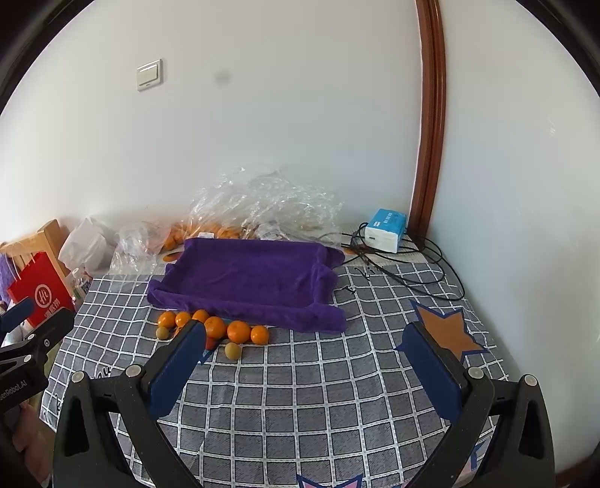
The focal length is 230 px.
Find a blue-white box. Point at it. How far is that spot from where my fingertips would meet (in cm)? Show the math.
Where the fingertips would meet: at (306, 319), depth ≈ 12.9 cm
Blue-white box: at (384, 231), depth ≈ 54.5 cm
Ahead = object depth - fingertip depth = 54.5 - 12.9 = 41.6 cm
Right of the fingertips ≈ 19.7 cm
Down from the fingertips ≈ -9.6 cm
Total distance = sqrt(ahead^2 + right^2 + down^2) = sqrt(41.6^2 + 19.7^2 + (-9.6)^2) = 47.0 cm
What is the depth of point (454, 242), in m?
0.535
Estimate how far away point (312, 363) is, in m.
0.327
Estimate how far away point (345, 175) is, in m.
0.626
